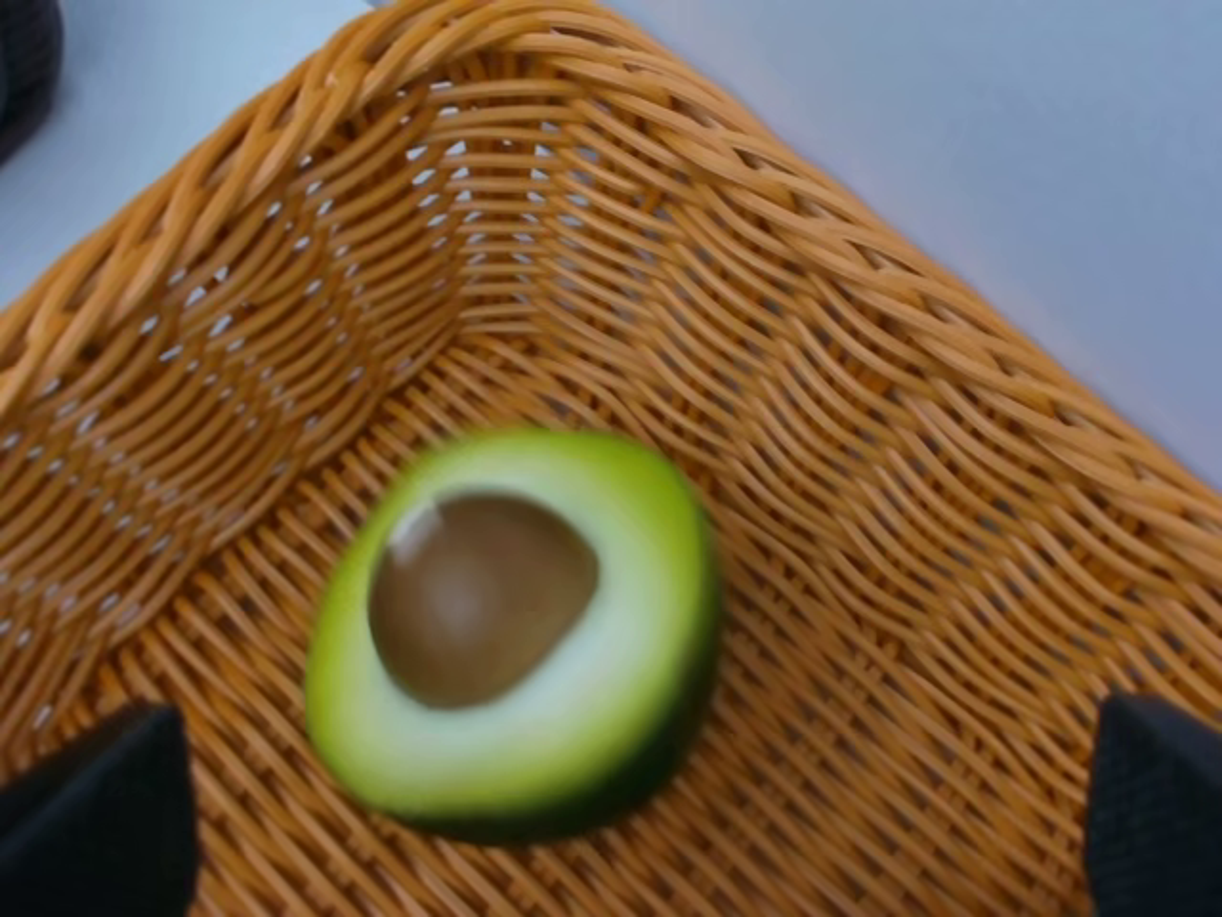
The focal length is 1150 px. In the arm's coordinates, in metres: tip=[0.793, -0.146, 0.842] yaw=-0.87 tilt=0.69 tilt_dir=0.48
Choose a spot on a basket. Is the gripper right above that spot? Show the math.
Basket: pixel (489, 218)
Spot straight below the gripper: (596, 770)
Error right in the picture ≈ -0.015 m
Error up in the picture ≈ 0.097 m
Picture right, in the arm's axes = (cos(yaw), sin(yaw)) = (cos(-0.87), sin(-0.87)) = (0.645, -0.764)
Picture up, in the arm's axes = (-sin(yaw), cos(yaw)) = (0.764, 0.645)
Move = error right · picture right + error up · picture up = -0.015 · (0.645, -0.764) + 0.097 · (0.764, 0.645) = (0.064, 0.074) m
Goal = tip + move = (0.793, -0.146) + (0.064, 0.074) = (0.857, -0.072) m
Distance to move = √(0.064² + 0.074²) = 0.098 m
Lined up (within 0.02 m)? 0.098 ≥ 0.02, so no
